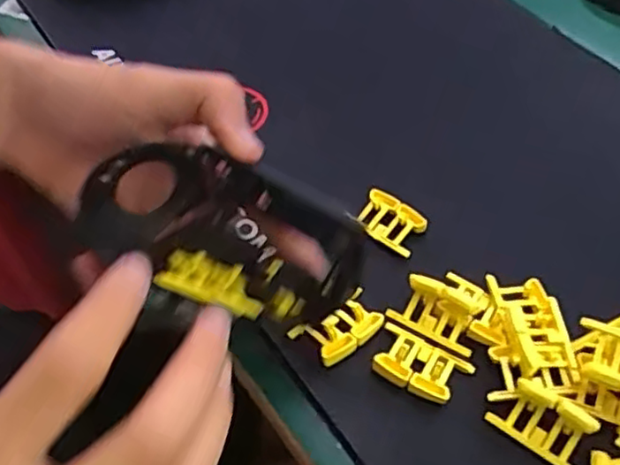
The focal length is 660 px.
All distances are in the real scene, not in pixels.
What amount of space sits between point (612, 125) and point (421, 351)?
250 mm

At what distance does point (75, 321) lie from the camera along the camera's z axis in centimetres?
20.0

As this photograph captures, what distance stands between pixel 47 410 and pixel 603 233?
1.473ft

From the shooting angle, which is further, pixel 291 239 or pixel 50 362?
pixel 291 239

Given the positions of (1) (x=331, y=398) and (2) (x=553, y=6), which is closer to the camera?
(1) (x=331, y=398)

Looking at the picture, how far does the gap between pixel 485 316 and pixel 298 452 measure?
109 millimetres

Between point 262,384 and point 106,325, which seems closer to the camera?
point 106,325

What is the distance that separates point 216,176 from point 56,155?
77mm

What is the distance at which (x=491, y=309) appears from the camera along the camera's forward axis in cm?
31.9

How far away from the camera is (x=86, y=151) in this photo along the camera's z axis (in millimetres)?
284

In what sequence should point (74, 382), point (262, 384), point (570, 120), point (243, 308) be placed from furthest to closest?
point (570, 120)
point (262, 384)
point (243, 308)
point (74, 382)

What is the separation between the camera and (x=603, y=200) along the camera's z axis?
1.643ft

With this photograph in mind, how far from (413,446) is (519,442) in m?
0.045

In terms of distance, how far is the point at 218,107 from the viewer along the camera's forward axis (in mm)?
249

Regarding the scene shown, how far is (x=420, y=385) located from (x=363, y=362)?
0.029 m

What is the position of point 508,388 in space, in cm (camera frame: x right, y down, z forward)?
(8.8, 6.9, 29.4)

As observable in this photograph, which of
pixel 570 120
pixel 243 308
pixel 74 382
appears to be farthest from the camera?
pixel 570 120

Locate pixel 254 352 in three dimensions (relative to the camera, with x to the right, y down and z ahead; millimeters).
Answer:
(-26, 57, 314)

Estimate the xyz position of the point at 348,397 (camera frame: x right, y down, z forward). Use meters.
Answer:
(0.018, 0.075, 0.301)

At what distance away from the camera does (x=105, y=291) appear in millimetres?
212

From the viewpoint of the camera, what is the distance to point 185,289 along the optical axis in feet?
0.875

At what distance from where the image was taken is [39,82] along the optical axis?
0.942 ft

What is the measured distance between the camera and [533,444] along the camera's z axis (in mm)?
281
